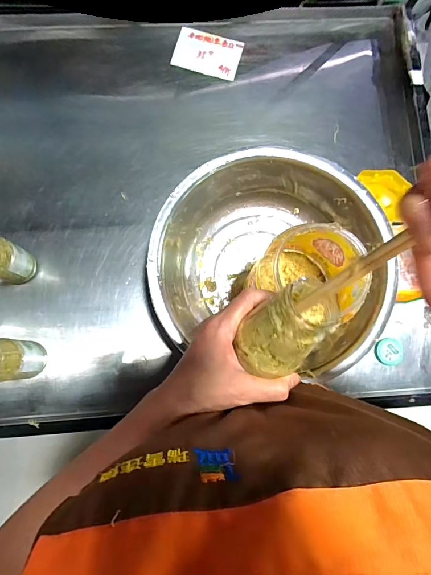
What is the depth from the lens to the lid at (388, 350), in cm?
63.8
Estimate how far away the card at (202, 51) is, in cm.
69.8
